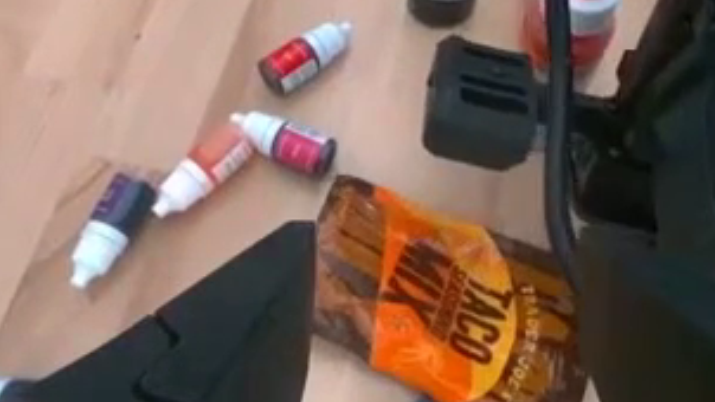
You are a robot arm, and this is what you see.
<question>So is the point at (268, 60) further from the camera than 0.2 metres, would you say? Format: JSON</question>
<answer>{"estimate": true}</answer>
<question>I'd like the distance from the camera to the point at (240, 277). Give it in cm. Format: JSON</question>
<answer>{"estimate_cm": 9}</answer>
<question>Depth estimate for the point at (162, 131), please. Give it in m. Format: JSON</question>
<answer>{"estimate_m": 0.35}</answer>
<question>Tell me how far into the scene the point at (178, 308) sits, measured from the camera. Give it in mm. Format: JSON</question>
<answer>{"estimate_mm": 80}</answer>
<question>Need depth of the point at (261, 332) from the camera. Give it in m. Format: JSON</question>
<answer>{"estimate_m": 0.08}</answer>
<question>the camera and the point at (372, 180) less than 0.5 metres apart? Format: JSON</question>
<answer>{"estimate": true}</answer>
